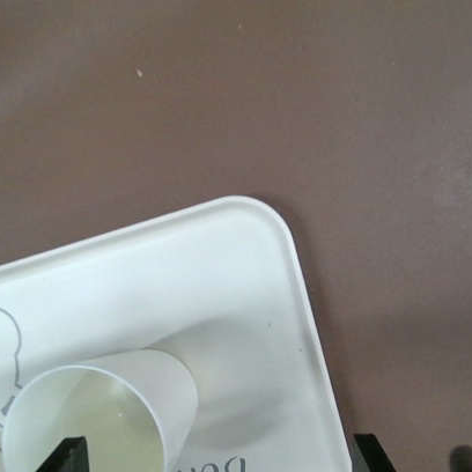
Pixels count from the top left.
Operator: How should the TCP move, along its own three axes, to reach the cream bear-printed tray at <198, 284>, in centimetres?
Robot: 1.8cm to the left / 4.5cm up / 10.5cm forward.
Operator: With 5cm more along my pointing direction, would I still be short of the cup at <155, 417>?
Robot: No.
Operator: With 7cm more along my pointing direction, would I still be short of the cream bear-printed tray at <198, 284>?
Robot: Yes.
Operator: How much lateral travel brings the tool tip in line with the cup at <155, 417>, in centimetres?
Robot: 2.9cm to the left.
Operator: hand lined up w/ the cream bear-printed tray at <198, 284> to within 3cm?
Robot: No.
